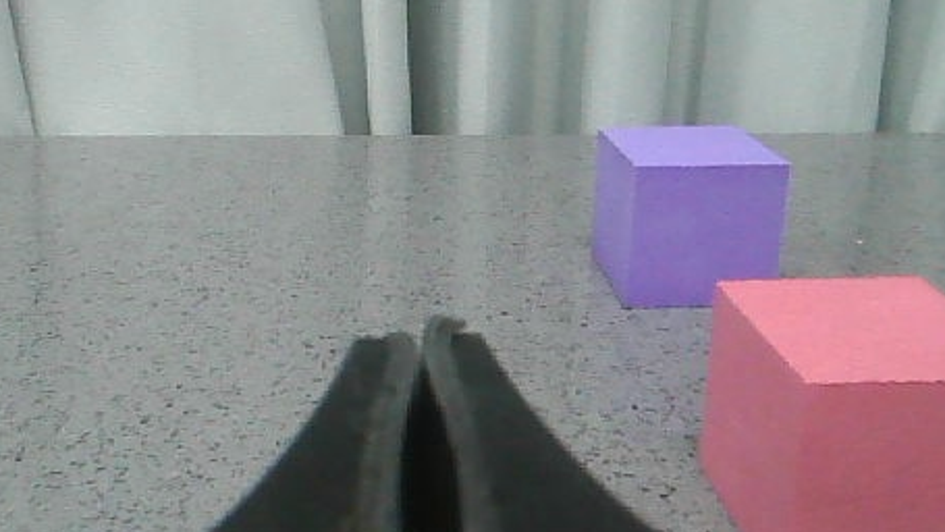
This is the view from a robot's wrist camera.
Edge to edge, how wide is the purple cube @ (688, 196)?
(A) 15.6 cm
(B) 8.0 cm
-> (B) 8.0 cm
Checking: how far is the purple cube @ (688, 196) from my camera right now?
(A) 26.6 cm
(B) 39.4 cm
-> (B) 39.4 cm
